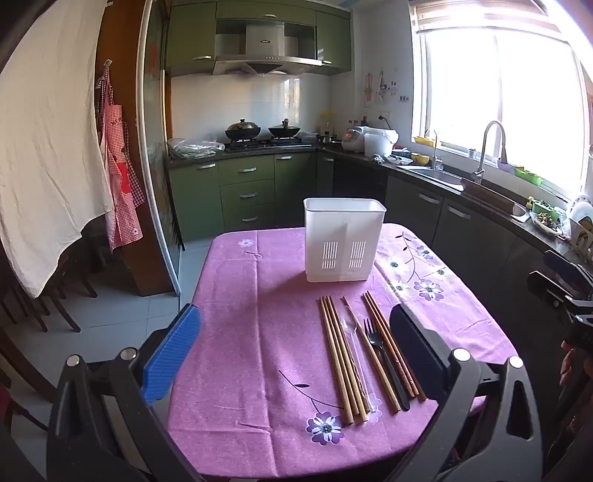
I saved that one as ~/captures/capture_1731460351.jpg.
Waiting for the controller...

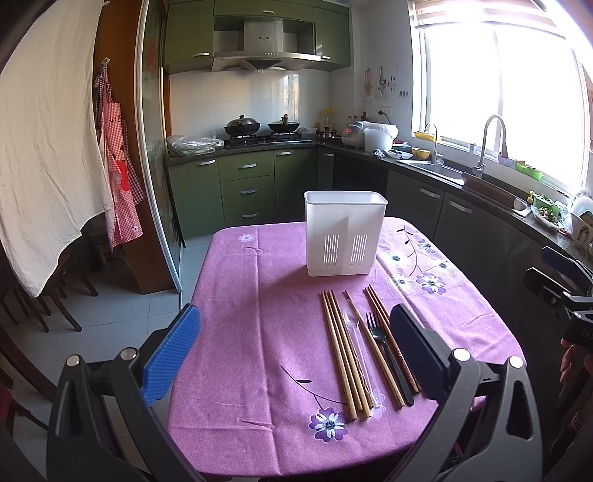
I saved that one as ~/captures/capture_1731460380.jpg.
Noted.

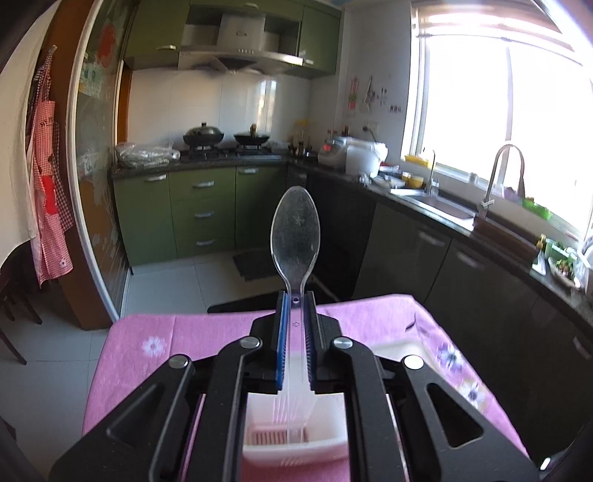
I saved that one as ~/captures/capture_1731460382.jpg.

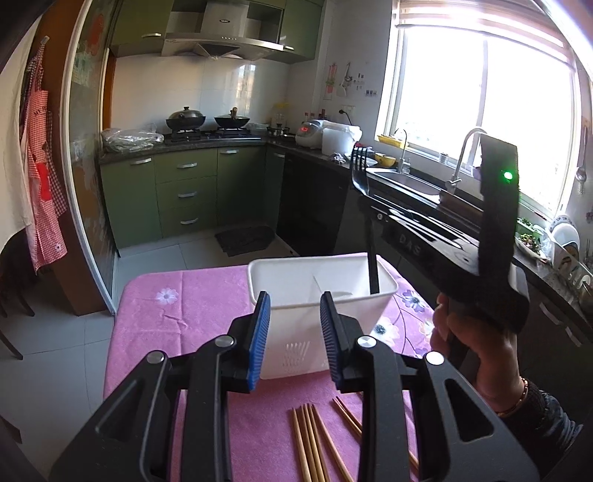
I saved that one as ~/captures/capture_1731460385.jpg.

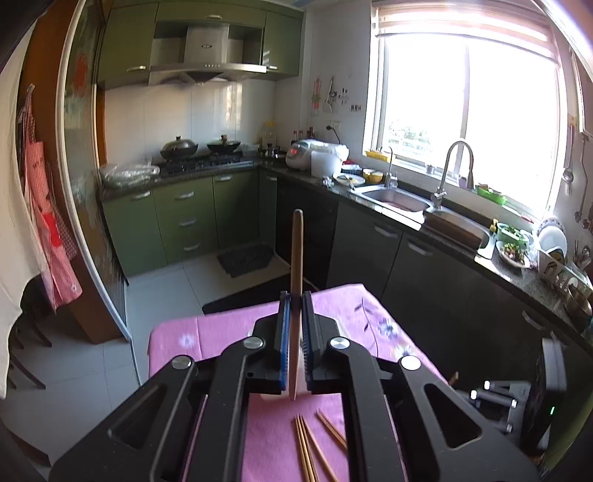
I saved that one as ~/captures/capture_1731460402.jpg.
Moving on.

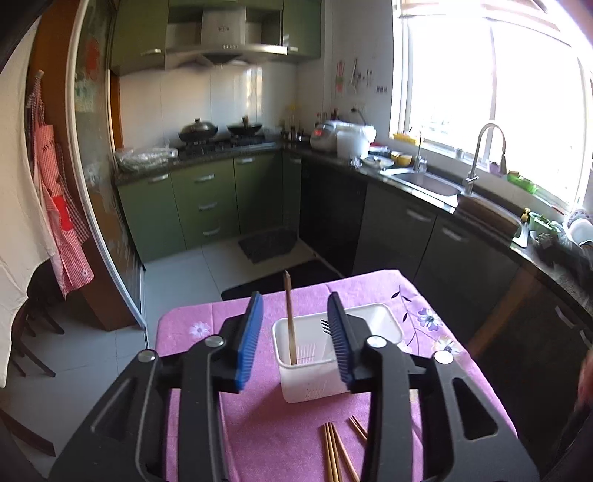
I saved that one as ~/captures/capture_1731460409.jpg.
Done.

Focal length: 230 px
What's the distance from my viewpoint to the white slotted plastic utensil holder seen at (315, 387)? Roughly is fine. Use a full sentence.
The camera is separated from the white slotted plastic utensil holder seen at (315, 387) by 254 mm.
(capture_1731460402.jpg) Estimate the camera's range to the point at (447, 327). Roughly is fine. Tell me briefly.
The camera depth at the point at (447, 327) is 801 mm.
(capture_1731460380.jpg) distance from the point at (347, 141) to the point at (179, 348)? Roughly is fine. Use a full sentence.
The distance separating the point at (347, 141) and the point at (179, 348) is roughly 1825 mm.
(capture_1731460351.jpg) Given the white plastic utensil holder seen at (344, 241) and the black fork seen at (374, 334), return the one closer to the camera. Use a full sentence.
From the camera's viewpoint, the closer of the white plastic utensil holder seen at (344, 241) and the black fork seen at (374, 334) is the black fork.
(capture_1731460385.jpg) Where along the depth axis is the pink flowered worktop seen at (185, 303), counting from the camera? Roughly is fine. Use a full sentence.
The camera depth at the pink flowered worktop seen at (185, 303) is 352 mm.
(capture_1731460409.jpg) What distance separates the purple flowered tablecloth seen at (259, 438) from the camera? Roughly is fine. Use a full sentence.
Along the camera's viewing axis, the purple flowered tablecloth seen at (259, 438) is 240 mm out.
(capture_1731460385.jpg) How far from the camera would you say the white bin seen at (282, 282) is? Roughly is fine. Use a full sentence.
From the lens, the white bin seen at (282, 282) is about 234 mm away.
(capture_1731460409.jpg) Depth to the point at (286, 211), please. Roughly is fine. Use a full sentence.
The z-distance from the camera to the point at (286, 211) is 1962 mm.
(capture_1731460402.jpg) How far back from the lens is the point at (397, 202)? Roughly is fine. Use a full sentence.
The distance from the camera to the point at (397, 202) is 1261 mm.
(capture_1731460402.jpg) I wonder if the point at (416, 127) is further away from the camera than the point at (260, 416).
yes
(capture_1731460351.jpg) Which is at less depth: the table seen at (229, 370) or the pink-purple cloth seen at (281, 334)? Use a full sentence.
Comparing the table seen at (229, 370) with the pink-purple cloth seen at (281, 334), the nearer to the camera is the table.
